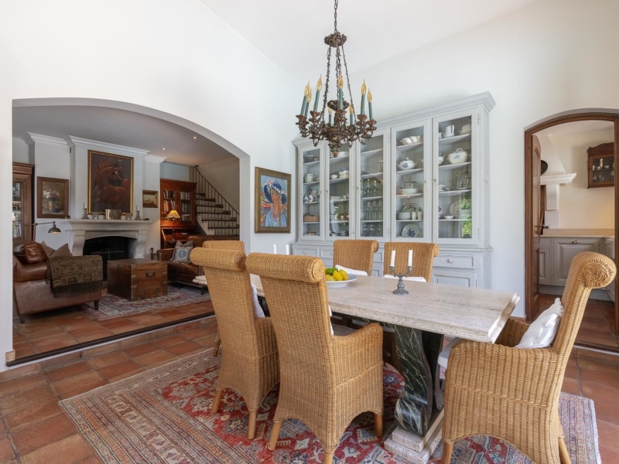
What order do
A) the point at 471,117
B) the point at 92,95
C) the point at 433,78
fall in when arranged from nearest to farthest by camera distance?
1. the point at 92,95
2. the point at 471,117
3. the point at 433,78

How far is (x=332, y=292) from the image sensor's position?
179 centimetres

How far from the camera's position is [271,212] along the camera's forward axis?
4.38m

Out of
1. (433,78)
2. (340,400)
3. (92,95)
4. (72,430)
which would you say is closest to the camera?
(340,400)

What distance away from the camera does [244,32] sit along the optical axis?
3908 millimetres

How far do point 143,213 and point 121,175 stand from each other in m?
0.97

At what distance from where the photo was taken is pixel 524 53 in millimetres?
3264

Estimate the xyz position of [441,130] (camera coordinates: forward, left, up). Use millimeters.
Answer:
(3474, -1448, 1117)

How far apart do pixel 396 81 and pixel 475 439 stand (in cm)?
400

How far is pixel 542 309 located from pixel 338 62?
3682 mm

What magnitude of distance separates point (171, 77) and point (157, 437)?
3.15 meters

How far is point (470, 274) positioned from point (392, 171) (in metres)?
1.43

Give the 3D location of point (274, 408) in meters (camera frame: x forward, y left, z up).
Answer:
(1.94, 0.21, -1.07)

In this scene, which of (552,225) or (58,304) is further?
(552,225)

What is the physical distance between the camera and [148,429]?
174cm

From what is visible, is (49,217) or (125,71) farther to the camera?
(49,217)

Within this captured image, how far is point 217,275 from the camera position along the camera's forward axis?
166 cm

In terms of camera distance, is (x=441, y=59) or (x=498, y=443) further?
(x=441, y=59)

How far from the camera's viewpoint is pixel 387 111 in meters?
4.25

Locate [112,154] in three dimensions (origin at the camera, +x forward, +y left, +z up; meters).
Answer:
(6.77, 4.16, 1.65)

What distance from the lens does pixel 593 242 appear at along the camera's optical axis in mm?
4560

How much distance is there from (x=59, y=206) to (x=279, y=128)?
16.3ft

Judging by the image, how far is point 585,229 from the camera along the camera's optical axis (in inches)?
207
